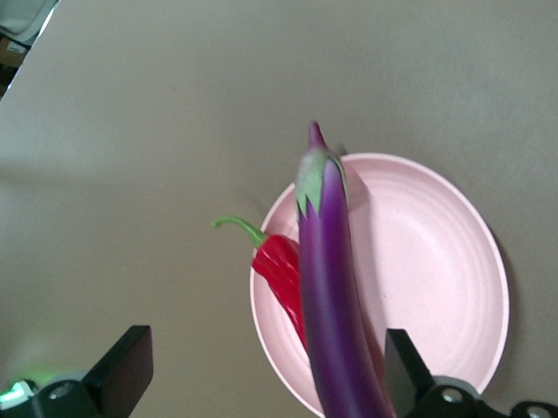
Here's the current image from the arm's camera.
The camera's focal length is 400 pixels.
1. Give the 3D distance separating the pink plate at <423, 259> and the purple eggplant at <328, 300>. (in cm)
~7.9 centimeters.
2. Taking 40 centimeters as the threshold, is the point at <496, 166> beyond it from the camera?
No.
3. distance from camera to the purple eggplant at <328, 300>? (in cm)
~25.5 centimeters.
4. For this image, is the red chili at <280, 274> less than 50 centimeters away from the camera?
Yes.
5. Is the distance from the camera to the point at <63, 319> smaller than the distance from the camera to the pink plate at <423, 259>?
No.
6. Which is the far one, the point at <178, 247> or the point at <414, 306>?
The point at <178, 247>.
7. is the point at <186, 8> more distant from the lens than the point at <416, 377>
Yes.
